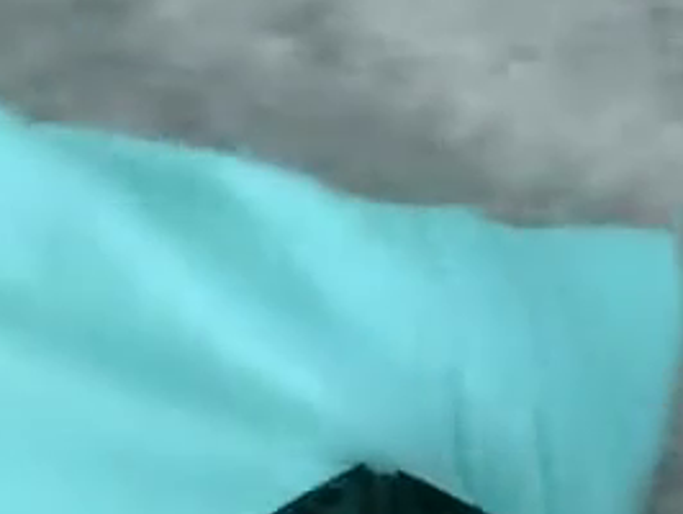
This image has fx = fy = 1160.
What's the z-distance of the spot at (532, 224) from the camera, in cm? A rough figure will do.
about 12 cm
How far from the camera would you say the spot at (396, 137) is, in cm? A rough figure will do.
about 11 cm
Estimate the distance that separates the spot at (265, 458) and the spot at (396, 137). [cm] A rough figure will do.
about 4 cm
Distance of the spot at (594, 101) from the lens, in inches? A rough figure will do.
about 4 in
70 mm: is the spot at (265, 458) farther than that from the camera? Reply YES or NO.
YES
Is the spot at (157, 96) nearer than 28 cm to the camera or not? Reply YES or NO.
YES
